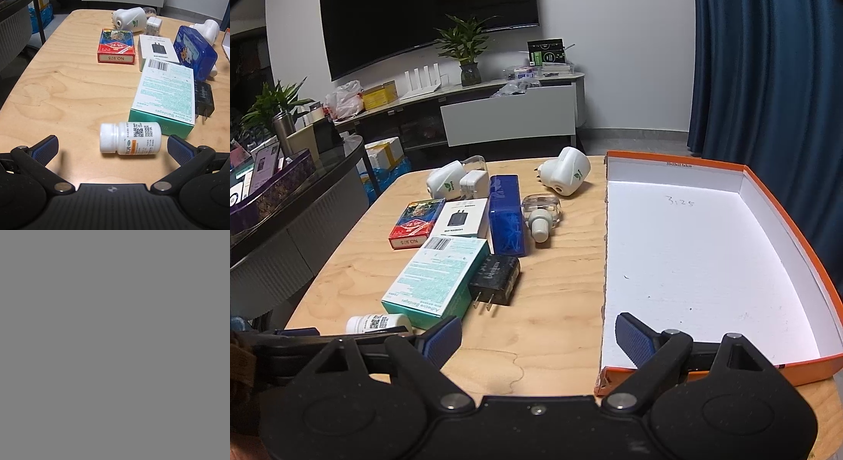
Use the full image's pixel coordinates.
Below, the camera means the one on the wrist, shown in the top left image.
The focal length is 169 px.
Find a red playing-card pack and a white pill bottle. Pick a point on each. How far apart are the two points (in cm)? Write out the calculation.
Red playing-card pack: at (115, 48), depth ~ 24.2 cm
White pill bottle: at (130, 138), depth ~ 13.8 cm
Difference in the image plane ~ 10.8 cm
Depth difference = 24.2 - 13.8 = 10.4 cm
Total distance = sqrt(difference in the image plane**2 + depth difference**2) = sqrt(10.8**2 + 10.4**2) = 15.0 cm
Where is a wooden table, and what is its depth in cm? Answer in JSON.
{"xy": [60, 88], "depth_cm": 20.9}
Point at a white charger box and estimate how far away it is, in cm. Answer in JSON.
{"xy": [156, 49], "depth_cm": 23.6}
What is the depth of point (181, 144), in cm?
10.9
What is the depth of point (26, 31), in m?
0.52
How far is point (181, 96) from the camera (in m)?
0.17
